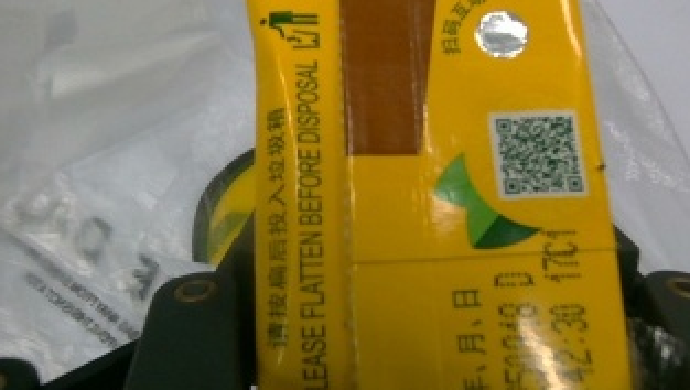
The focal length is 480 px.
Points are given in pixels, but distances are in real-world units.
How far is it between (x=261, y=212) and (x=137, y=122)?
0.127m

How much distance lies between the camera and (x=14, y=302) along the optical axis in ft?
0.572

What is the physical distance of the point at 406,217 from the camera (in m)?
0.068

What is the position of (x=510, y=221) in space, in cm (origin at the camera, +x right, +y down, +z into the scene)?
(2.3, 0.4, 6.6)

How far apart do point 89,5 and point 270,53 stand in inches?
5.88

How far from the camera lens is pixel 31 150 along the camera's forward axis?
17.8 cm

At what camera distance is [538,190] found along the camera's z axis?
6.6 centimetres

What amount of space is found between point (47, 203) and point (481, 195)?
168mm

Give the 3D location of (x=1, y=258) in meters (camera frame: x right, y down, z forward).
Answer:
(-0.119, 0.022, 0.177)

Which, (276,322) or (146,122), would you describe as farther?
(146,122)

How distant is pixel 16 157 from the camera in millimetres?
178

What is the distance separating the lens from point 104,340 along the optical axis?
0.172 meters

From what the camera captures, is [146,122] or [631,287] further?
[146,122]

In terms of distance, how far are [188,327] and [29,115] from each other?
14.4 centimetres

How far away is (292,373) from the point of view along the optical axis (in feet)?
0.224

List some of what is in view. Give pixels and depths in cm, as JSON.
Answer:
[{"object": "bag", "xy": [62, 95], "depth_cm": 17.3}, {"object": "carton", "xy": [439, 203], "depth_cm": 6.8}]

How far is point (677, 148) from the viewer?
0.176 m
